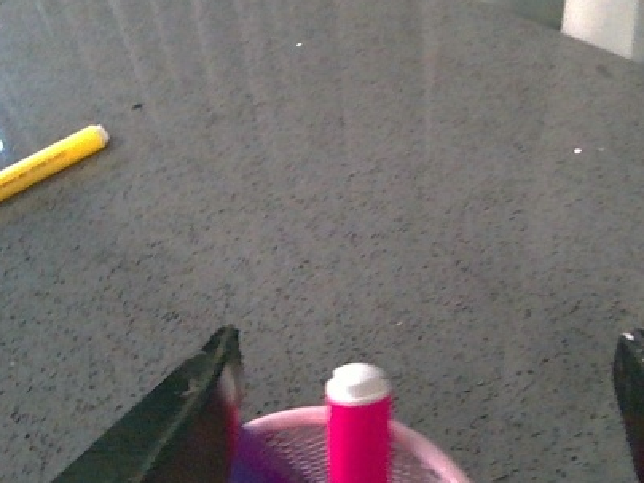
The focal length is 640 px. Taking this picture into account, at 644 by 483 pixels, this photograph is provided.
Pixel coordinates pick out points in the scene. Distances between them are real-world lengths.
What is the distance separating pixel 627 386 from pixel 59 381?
27.6 centimetres

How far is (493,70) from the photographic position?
446 mm

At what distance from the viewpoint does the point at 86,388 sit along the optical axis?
0.30m

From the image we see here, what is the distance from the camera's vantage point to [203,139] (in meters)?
0.43

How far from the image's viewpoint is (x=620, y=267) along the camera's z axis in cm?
31.0

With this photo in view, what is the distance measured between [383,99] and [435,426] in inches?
9.65

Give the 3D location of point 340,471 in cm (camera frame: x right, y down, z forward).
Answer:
(0.4, 5.2, 14.6)

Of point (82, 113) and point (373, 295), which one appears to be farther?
point (82, 113)

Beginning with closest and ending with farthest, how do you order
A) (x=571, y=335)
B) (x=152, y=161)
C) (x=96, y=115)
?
(x=571, y=335) < (x=152, y=161) < (x=96, y=115)

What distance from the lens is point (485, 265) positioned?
1.053ft

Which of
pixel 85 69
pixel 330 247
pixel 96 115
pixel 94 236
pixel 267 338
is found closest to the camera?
pixel 267 338

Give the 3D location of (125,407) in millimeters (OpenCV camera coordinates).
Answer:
(-87, 73, 293)

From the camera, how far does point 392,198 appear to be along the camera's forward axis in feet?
1.20

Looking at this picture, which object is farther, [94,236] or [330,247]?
[94,236]

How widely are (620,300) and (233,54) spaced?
0.35 m

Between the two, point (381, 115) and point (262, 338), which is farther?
point (381, 115)

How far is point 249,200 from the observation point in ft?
1.25

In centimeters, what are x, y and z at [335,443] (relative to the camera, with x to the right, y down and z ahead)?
(0.3, 4.5, 14.5)

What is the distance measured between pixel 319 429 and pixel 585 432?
132 mm

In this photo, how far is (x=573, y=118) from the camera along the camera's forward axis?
0.40 meters

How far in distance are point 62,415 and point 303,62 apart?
0.991 ft

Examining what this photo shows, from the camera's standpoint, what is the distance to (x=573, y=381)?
0.883 feet
